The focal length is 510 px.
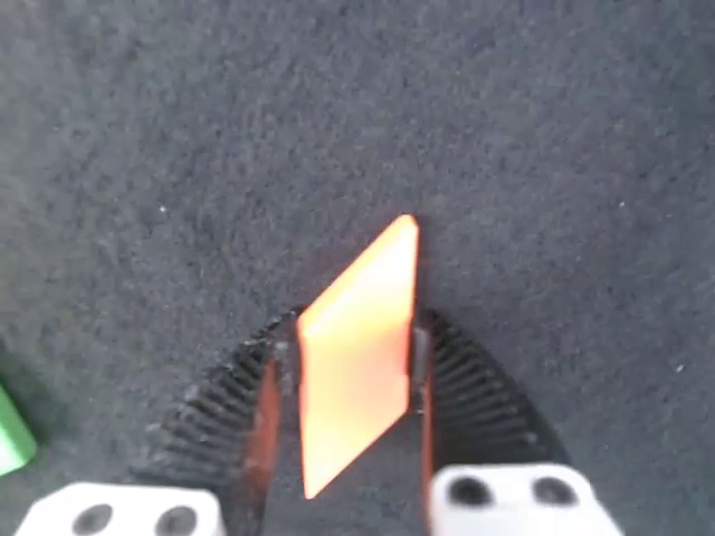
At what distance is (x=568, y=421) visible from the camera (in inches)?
5.15

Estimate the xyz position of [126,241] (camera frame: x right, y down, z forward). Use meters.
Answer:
(-0.047, -0.004, 0.107)

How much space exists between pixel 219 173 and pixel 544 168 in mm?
67

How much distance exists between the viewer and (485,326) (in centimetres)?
11.9

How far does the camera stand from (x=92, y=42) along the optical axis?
9.2cm

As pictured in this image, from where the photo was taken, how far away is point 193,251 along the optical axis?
0.11 m

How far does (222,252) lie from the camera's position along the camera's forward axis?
10.9 cm

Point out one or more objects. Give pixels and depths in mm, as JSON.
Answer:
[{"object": "orange parallelogram", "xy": [355, 352], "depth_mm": 114}]

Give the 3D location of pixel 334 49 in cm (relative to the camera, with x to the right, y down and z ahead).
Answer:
(-0.3, -3.9, 9.5)

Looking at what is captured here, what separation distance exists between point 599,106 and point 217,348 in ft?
0.32

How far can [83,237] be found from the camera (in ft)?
0.35

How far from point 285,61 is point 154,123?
0.03m

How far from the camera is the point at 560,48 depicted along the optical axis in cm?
9.8

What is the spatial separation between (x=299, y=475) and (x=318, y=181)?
0.08 metres

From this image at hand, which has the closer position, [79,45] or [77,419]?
[79,45]

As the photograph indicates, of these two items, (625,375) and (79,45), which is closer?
(79,45)

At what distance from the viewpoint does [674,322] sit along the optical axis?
122 millimetres

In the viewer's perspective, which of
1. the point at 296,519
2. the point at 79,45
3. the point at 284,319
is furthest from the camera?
the point at 296,519
